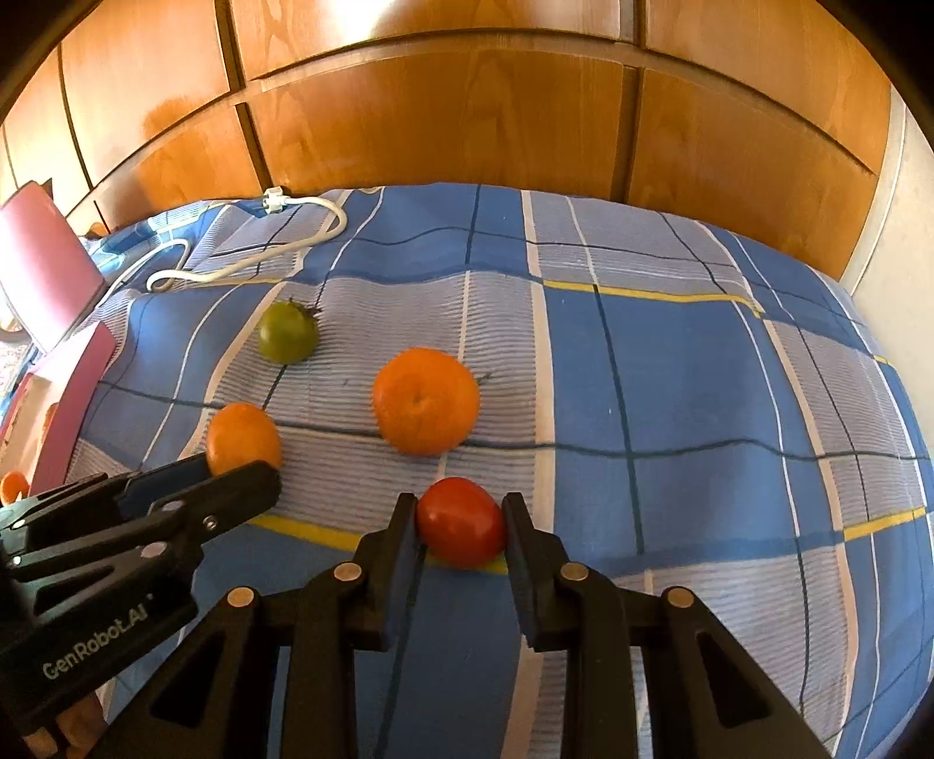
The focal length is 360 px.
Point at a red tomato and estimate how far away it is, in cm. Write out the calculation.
Position in the image: (462, 521)
Edges: (427, 489), (495, 557)
Size in pixels = sqrt((495 - 427)^2 + (557 - 489)^2) = 96 px
True size: about 3.0 cm
Depth = focal length * true size / size in pixels = 360 * 3.0 / 96 = 11.2 cm
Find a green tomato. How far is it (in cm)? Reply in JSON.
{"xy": [288, 332], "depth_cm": 16.0}
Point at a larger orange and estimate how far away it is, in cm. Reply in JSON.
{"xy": [426, 417], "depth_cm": 11.9}
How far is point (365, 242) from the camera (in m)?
0.24
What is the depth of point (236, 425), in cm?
11.9
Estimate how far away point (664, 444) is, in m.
0.13
